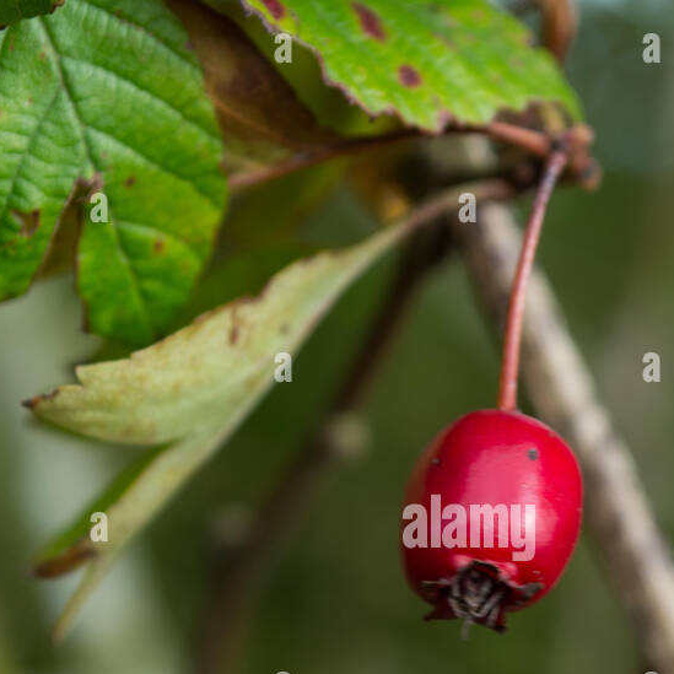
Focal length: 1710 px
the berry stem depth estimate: 3.7 inches
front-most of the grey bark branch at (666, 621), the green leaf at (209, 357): the green leaf
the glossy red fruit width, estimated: 0.4 inches
